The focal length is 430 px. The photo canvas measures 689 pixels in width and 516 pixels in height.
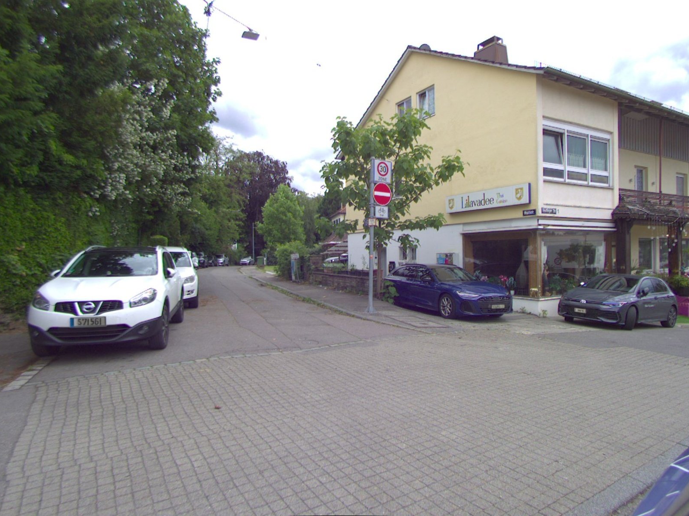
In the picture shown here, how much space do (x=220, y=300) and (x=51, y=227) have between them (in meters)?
5.28

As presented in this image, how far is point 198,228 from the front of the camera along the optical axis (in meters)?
39.6

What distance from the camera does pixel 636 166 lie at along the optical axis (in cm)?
1845

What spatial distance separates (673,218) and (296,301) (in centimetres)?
1444

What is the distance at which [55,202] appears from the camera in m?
9.04

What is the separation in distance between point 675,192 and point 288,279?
57.4 ft

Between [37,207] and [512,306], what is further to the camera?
[512,306]

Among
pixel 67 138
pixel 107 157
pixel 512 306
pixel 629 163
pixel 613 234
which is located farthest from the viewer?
pixel 629 163

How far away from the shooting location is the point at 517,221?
13663 millimetres

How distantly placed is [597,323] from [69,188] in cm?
1381

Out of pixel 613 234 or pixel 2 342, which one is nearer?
pixel 2 342

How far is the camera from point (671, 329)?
11379mm

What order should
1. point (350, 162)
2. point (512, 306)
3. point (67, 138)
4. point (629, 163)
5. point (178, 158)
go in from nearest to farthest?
point (67, 138), point (512, 306), point (350, 162), point (178, 158), point (629, 163)

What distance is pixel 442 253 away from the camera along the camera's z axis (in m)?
16.1

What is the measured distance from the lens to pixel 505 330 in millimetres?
9574

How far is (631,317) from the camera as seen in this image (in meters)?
11.1

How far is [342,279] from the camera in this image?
54.2 feet

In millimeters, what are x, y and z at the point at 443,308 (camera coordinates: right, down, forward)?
(2713, 1351, 11780)

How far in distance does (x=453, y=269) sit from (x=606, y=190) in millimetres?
6164

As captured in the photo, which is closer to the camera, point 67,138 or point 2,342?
point 2,342

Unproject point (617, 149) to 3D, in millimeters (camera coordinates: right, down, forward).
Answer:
(11275, -4309, 17686)

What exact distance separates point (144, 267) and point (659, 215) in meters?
16.7

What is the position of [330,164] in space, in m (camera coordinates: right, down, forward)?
(-0.43, -2.69, 12.73)
